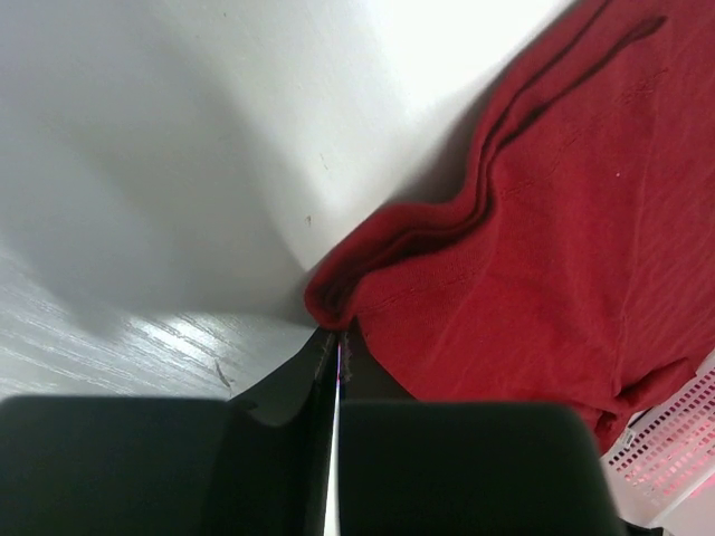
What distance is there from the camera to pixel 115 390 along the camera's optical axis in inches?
4.72

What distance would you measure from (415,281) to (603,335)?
0.171 metres

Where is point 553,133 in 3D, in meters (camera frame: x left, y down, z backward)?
(-0.066, -0.046, -0.146)

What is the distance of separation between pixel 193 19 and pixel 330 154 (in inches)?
1.69

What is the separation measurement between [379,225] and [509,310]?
9.4 cm

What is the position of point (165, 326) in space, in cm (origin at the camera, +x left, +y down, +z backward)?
(5.1, 1.5, -11.6)

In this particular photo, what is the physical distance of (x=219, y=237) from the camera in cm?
10.9

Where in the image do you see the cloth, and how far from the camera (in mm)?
[335, 296], 140 mm

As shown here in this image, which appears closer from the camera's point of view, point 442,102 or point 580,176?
point 442,102

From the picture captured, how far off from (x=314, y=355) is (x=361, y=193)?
0.048 m

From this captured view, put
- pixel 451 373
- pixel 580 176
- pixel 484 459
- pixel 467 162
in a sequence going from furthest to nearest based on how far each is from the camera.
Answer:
pixel 451 373 → pixel 580 176 → pixel 467 162 → pixel 484 459

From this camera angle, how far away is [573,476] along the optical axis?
0.030m

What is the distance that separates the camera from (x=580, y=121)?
15.0 centimetres

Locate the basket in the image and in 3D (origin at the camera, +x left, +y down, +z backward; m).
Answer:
[671, 436], at (-0.464, 0.242, -0.640)

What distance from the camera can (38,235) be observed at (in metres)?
0.087

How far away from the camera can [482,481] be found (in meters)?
0.030

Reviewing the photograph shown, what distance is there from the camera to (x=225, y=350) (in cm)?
13.3

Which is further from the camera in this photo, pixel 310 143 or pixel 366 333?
pixel 366 333

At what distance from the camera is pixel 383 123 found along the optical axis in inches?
4.53
